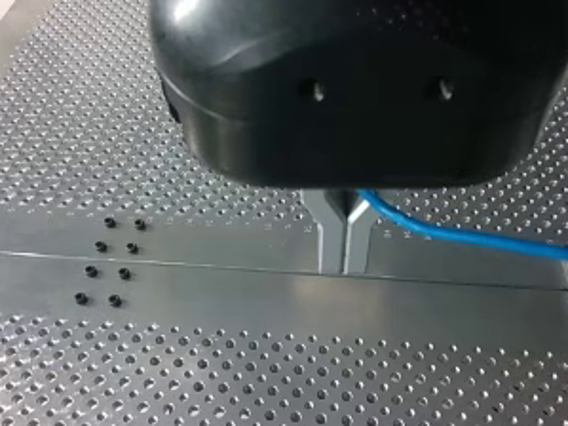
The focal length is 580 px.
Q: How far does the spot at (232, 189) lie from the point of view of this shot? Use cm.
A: It's about 61.5 centimetres away.
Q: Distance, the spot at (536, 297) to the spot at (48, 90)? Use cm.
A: Around 60.6 centimetres, point to point.
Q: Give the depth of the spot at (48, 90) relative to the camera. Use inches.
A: Maybe 28.7 inches.
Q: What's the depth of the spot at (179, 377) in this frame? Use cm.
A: Its depth is about 46.9 centimetres.
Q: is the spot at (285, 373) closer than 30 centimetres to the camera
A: no
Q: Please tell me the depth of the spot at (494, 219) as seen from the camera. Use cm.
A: Approximately 58.4 centimetres.
